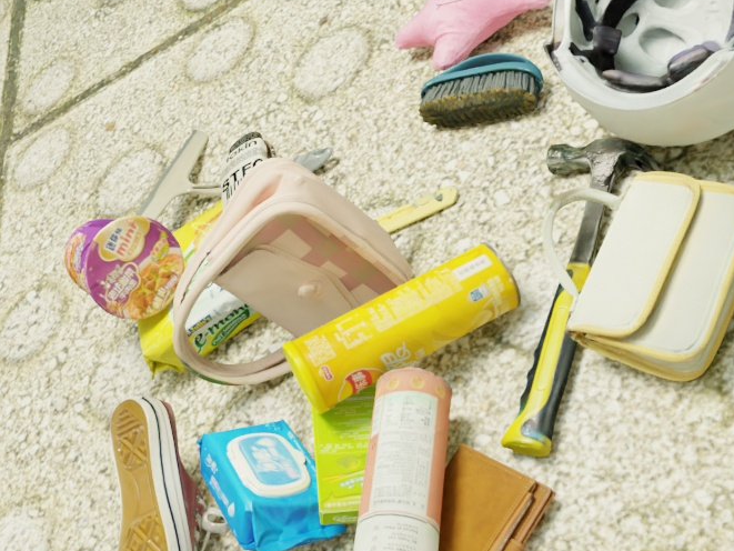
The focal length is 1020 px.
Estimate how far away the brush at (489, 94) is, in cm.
109.7
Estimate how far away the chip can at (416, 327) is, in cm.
92.6
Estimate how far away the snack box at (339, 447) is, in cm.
92.7
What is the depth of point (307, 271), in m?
0.956
